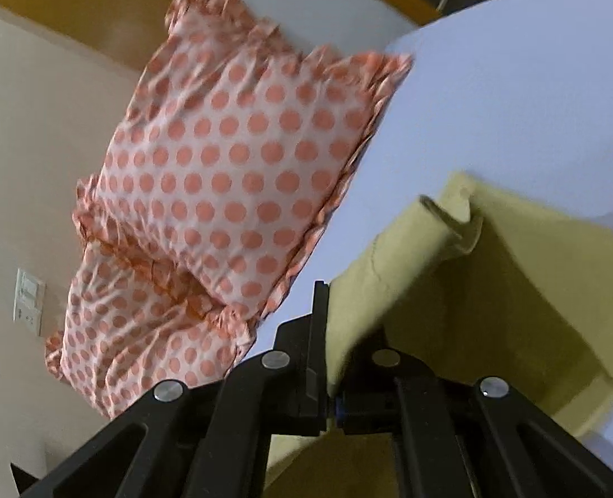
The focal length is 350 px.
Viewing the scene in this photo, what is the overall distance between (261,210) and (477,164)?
0.282 meters

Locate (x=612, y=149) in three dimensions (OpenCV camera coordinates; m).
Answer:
(0.145, -0.042, 0.110)

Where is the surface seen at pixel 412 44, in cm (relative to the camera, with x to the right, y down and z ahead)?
(15.2, -29.5, 42.0)

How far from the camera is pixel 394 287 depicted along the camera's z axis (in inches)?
3.18

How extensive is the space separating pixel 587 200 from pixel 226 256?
0.418m

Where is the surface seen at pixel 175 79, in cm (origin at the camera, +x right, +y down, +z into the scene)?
(-19.9, -24.4, 44.0)

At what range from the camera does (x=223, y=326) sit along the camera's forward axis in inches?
22.89

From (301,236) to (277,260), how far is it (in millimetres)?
45

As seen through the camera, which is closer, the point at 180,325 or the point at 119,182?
the point at 119,182

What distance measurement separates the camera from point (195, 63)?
1.414 feet

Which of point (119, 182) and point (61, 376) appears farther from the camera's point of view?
point (61, 376)

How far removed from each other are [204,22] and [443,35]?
36.1 cm

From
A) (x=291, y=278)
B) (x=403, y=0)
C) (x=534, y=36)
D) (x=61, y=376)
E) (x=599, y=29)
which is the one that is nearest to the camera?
(x=599, y=29)

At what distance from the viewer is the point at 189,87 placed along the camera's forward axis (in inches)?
17.12

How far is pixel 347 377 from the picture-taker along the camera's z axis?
0.079 m

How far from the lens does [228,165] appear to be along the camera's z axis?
424mm

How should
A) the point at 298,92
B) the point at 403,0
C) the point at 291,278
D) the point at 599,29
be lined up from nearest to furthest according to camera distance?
the point at 599,29 < the point at 298,92 < the point at 291,278 < the point at 403,0

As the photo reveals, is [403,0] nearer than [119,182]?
No

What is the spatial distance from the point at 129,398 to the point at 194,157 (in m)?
0.507

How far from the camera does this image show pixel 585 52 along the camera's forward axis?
0.131 m

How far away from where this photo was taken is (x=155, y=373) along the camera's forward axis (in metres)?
0.579

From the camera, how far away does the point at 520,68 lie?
0.622ft

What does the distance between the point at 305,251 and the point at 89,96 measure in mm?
535
